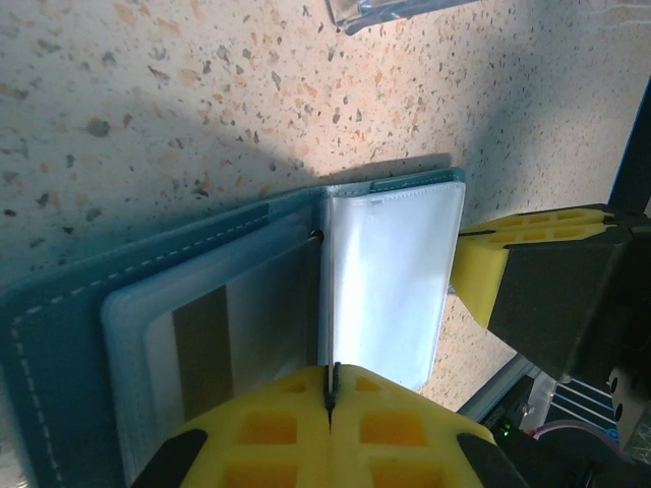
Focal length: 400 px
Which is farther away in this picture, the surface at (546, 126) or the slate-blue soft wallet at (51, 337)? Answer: the surface at (546, 126)
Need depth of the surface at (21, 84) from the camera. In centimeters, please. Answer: about 6.3 cm
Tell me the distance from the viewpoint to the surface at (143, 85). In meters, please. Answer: about 0.075 m
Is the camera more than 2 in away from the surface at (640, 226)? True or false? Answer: true
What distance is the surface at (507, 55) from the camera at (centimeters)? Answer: about 17.7 cm
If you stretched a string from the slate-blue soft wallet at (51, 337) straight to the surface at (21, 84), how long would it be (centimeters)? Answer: about 4.4 cm
